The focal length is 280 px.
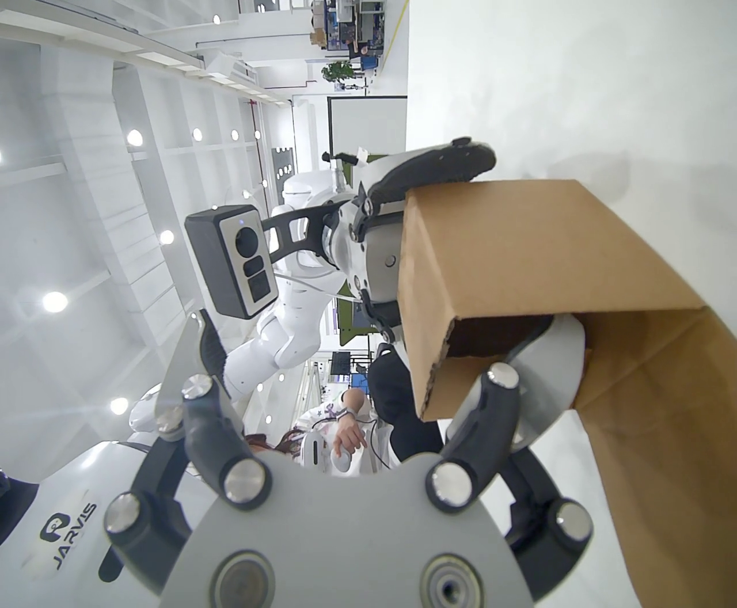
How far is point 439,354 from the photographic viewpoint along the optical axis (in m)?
0.089

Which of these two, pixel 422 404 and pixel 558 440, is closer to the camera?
pixel 422 404

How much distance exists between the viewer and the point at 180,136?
4.478 meters

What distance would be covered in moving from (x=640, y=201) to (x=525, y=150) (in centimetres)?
8.5

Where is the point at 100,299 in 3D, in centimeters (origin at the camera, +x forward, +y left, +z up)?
(365.7, 378.6, -19.5)

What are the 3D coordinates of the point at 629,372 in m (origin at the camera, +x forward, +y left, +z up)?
(0.091, -0.093, -0.031)

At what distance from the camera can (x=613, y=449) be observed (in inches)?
3.85

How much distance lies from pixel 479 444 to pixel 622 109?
0.127 meters

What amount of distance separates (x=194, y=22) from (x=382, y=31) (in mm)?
3183

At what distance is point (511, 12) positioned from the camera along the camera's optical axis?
15.8 centimetres

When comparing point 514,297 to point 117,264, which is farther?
point 117,264

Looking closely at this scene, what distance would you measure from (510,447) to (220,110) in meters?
6.783

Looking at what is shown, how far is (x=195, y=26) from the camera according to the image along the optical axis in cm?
385.4

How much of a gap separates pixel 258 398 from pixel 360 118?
5.303m

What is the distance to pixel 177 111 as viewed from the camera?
432.1 centimetres

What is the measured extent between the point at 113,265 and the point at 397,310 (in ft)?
16.970

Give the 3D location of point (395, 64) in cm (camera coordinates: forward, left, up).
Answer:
(322.9, -35.0, 267.1)

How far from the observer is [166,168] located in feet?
13.760

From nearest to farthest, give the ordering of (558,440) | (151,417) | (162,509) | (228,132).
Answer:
(162,509) → (558,440) → (151,417) → (228,132)

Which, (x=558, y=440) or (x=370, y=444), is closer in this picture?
(x=558, y=440)

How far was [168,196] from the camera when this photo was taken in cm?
429.9

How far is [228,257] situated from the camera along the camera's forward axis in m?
0.157

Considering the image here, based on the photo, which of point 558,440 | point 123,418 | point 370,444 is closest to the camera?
point 558,440
